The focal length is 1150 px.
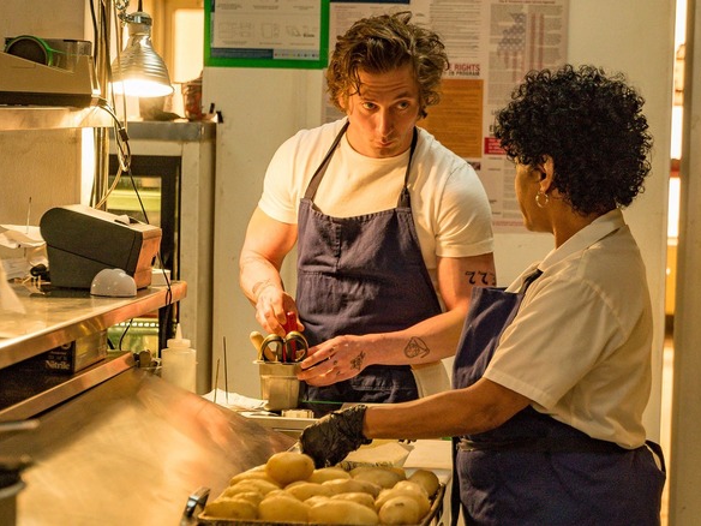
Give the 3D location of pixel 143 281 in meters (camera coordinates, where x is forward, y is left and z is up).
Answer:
(2.77, 0.50, -0.04)

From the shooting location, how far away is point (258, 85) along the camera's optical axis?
14.7 ft

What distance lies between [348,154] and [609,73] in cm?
151

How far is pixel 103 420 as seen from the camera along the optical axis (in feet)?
7.24

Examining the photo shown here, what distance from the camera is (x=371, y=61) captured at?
9.65ft

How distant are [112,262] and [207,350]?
205 centimetres

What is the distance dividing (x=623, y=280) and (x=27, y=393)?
1.13 metres

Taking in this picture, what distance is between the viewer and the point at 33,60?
2.65 metres

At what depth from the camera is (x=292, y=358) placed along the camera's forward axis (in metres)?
2.66

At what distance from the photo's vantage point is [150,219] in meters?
4.81

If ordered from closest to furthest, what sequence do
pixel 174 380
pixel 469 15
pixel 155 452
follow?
pixel 155 452 < pixel 174 380 < pixel 469 15

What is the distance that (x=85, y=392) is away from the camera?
2348mm

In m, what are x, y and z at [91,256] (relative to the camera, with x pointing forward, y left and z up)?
(2.64, 0.59, 0.02)

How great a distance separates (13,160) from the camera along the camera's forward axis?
10.8 ft

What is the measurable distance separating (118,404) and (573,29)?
8.54ft

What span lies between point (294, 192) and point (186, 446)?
115 cm

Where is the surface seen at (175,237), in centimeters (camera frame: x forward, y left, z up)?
(465, 71, 10)

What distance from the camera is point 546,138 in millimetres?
2184

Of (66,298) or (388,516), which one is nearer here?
(388,516)

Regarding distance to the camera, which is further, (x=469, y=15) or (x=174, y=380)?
(x=469, y=15)

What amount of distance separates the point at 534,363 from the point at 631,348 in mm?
200

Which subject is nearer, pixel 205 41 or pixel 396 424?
pixel 396 424

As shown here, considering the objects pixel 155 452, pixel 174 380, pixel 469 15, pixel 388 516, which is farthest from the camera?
pixel 469 15
